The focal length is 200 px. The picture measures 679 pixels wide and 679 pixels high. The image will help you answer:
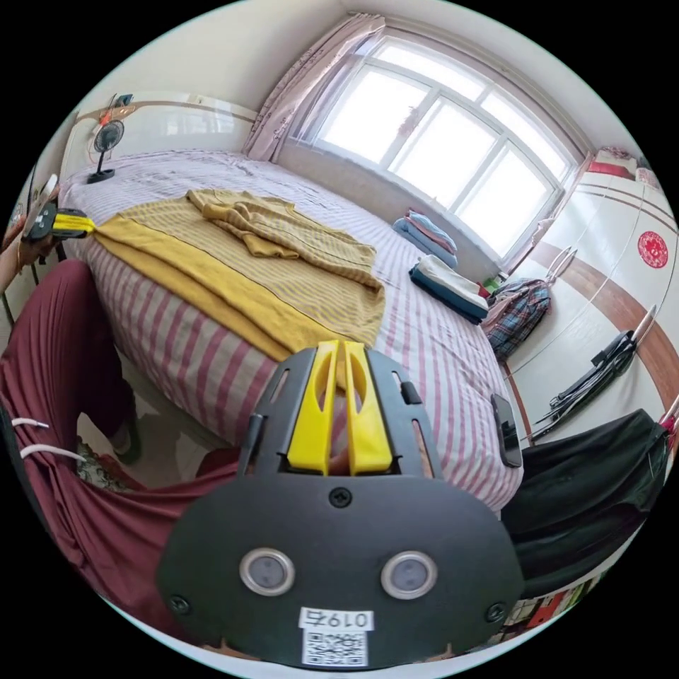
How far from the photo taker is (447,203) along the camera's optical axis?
180.8 centimetres

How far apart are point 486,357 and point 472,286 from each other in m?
0.47

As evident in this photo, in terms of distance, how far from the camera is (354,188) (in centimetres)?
178.3

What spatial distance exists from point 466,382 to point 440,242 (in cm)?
152.9

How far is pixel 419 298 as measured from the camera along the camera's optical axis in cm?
67.1

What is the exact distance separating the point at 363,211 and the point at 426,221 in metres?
0.57

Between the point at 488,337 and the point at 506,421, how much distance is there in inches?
48.31

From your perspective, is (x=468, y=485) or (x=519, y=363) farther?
(x=519, y=363)

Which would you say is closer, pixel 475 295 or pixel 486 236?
pixel 475 295

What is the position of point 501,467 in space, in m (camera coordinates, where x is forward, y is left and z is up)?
(0.310, -0.362, -0.279)

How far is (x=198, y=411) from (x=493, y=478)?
2.011 ft

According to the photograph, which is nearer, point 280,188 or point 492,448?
point 492,448

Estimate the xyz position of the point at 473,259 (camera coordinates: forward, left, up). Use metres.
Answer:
(1.897, -1.527, 0.990)

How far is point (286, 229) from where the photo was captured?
50.6cm

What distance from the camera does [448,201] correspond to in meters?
1.80

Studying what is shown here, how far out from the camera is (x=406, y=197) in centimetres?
173.7

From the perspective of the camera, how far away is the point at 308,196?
1090 mm

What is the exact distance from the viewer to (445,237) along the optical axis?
1477 mm

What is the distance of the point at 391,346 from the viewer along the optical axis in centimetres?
39.8

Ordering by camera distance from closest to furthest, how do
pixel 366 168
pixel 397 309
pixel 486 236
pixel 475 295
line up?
pixel 397 309
pixel 475 295
pixel 366 168
pixel 486 236

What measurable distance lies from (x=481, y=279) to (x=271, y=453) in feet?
8.83

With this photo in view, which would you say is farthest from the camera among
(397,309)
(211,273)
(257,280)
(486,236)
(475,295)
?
(486,236)

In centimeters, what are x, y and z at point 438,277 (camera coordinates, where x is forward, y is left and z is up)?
(75.5, -40.7, 28.4)
